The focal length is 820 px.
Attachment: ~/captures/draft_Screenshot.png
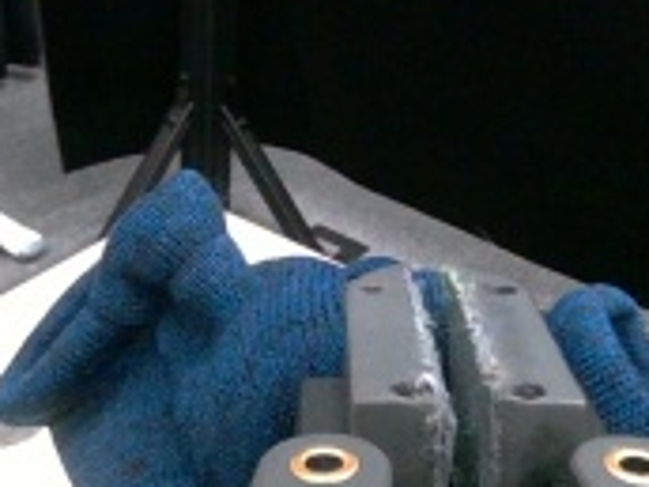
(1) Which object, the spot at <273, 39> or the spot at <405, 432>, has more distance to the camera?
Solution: spot at <273, 39>
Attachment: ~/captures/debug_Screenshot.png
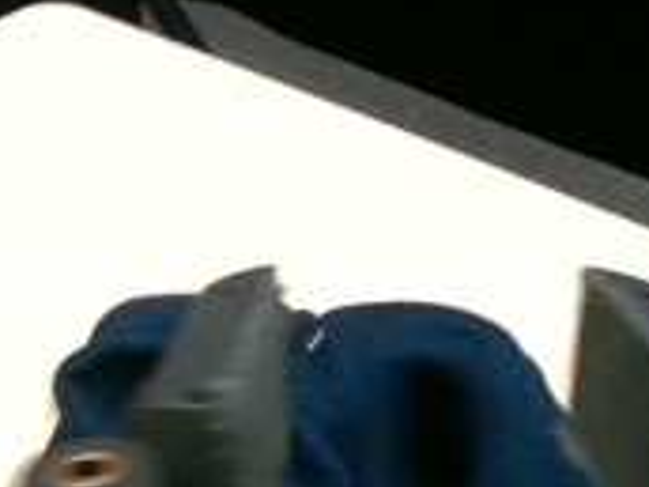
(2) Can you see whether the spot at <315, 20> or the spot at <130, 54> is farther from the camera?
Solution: spot at <315, 20>
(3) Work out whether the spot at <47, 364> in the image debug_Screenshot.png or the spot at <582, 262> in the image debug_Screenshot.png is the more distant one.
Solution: spot at <582, 262> in the image debug_Screenshot.png
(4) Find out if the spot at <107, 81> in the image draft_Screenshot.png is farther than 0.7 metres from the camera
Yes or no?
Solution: yes
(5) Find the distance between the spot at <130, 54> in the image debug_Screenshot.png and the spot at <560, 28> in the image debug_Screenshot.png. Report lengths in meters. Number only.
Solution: 0.87
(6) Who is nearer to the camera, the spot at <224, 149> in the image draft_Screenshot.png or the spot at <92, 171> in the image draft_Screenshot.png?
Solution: spot at <224, 149> in the image draft_Screenshot.png
